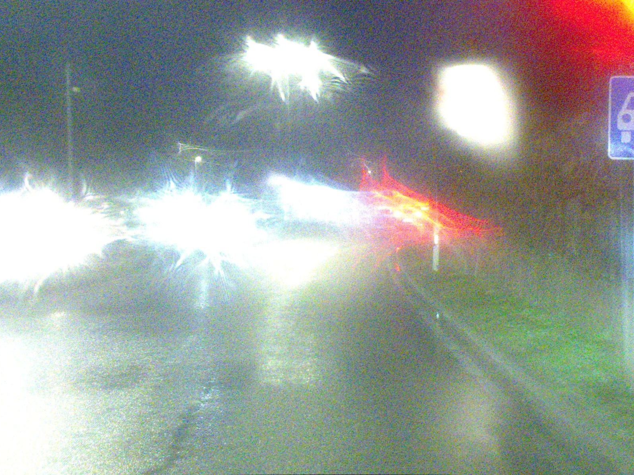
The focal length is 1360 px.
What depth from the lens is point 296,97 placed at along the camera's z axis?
70.4 meters

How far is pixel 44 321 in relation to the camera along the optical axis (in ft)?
59.9

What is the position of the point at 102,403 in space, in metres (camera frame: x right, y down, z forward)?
(-1.68, 1.29, 10.67)

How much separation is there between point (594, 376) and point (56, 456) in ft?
15.2

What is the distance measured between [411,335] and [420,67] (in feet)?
29.4

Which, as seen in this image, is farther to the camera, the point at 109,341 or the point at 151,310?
the point at 151,310

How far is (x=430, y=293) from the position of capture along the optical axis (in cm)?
2467

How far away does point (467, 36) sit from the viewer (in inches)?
953

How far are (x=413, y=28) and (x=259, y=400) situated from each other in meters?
14.5

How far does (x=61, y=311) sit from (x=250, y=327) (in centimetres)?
358

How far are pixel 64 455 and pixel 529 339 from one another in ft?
22.5

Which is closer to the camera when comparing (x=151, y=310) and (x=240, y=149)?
(x=151, y=310)

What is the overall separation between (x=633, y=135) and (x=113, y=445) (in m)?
4.22

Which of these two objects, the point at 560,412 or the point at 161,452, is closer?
the point at 161,452

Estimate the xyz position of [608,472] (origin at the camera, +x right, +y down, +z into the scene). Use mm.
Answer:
(1685, 1350, 7834)

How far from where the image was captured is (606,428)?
9.25 metres

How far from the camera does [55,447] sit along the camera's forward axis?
8.70 metres

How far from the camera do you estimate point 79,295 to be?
2360 centimetres

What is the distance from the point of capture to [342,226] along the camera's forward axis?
70666mm

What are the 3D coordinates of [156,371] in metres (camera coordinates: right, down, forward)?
(-1.53, 1.27, 12.97)

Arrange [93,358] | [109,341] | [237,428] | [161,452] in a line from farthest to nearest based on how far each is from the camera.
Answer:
[109,341] → [93,358] → [237,428] → [161,452]

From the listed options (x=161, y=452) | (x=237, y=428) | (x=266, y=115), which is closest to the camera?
(x=161, y=452)

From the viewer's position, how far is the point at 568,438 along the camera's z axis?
31.3 ft
